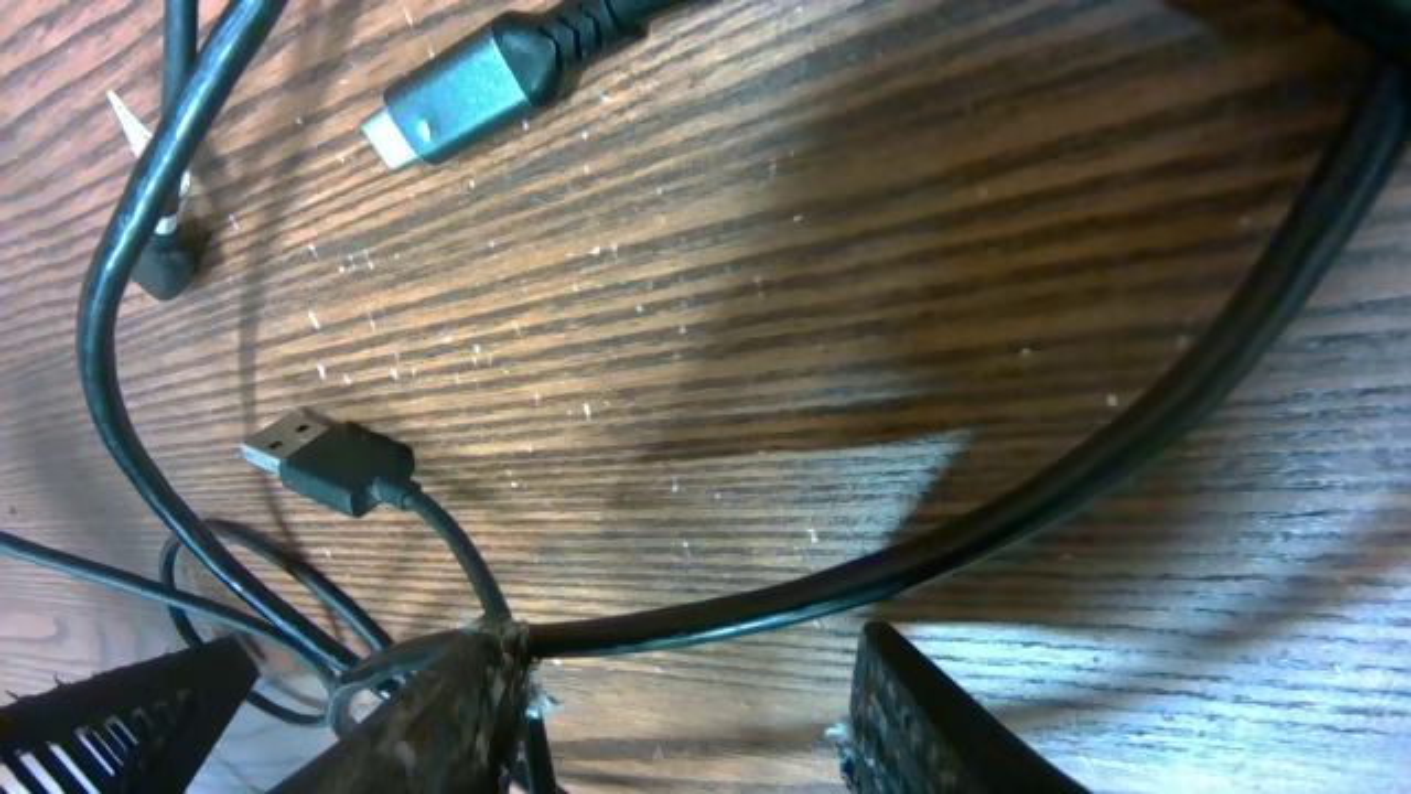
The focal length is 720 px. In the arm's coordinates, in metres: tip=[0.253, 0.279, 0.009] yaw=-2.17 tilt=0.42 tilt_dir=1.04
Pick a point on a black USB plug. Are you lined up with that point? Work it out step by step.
Black USB plug: pixel (340, 464)
Going straight down, the gripper lands at: (735, 593)
Error right in the image ≈ -0.076 m
Error up in the image ≈ 0.004 m
Image right, in the arm's axes = (cos(yaw), sin(yaw)) = (cos(-2.17), sin(-2.17)) = (-0.564, -0.826)
Image up, in the arm's axes = (-sin(yaw), cos(yaw)) = (0.826, -0.564)
Move = error right × image right + error up × image up = -0.076 × (-0.564, -0.826) + 0.004 × (0.826, -0.564) = (0.046, 0.061) m
Goal = tip + move = (0.253, 0.279) + (0.046, 0.061) = (0.299, 0.340) m
Distance to move = √(0.046² + 0.061²) = 0.076 m
Lined up (within 0.02 m)? 0.076 ≥ 0.02, so no
